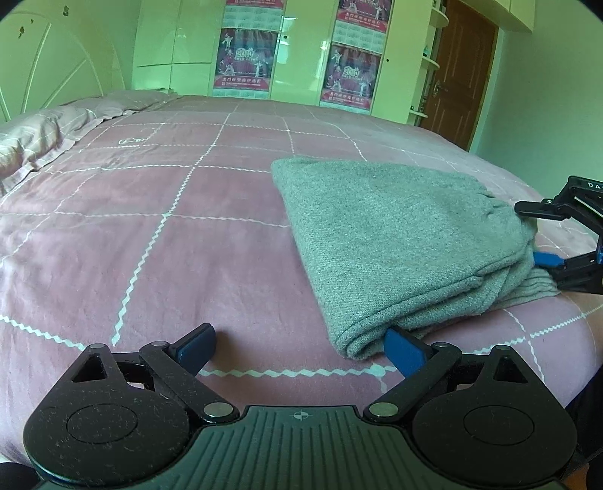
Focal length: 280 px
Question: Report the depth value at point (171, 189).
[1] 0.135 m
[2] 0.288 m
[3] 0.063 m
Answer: [2]

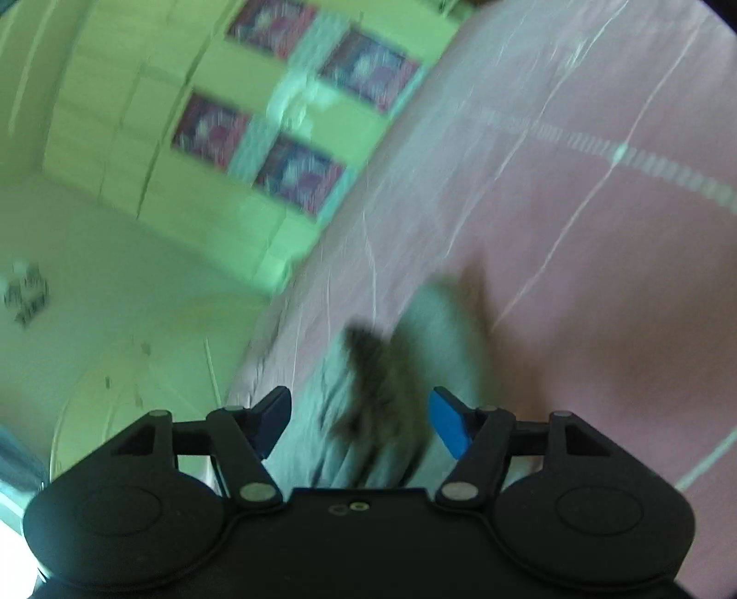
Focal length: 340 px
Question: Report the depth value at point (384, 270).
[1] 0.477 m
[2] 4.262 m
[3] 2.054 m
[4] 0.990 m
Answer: [1]

